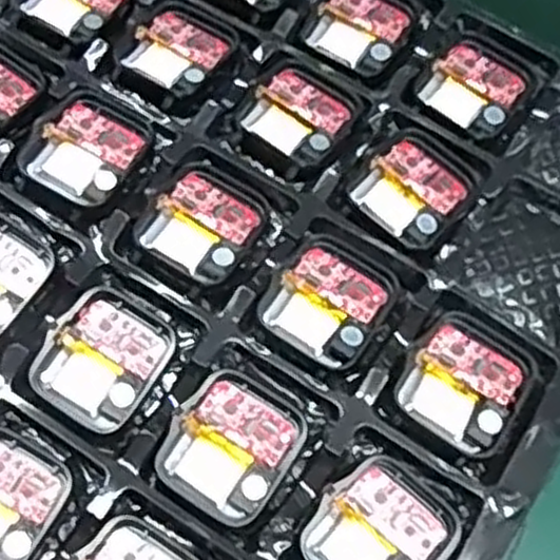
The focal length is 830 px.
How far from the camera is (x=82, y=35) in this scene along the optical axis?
1.039ft

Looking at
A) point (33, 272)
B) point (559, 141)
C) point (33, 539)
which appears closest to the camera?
point (33, 539)

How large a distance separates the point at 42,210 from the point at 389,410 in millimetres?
135

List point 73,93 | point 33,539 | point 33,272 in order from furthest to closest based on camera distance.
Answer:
point 73,93, point 33,272, point 33,539

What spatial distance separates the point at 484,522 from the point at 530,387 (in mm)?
48

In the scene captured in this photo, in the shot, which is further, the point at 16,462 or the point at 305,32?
the point at 305,32

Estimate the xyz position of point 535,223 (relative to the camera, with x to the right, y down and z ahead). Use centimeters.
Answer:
(9.1, -2.0, 31.7)

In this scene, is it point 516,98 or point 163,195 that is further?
point 516,98

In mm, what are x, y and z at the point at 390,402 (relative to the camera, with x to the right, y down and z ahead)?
(34, 39, 263)

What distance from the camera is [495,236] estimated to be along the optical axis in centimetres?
31.1

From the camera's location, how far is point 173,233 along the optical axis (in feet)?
0.931

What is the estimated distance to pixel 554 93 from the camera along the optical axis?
339 millimetres

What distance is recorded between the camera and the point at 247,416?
259 millimetres

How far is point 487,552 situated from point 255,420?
79 mm

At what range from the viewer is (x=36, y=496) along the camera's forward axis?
24.4 centimetres

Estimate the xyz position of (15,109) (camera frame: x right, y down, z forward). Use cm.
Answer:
(-9.6, -6.2, 29.6)

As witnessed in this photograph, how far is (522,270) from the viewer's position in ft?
0.996

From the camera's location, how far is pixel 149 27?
1.059ft

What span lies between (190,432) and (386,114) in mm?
142

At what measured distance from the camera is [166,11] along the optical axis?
1.078 ft

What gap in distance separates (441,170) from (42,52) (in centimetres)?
15.4

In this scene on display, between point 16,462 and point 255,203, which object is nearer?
point 16,462
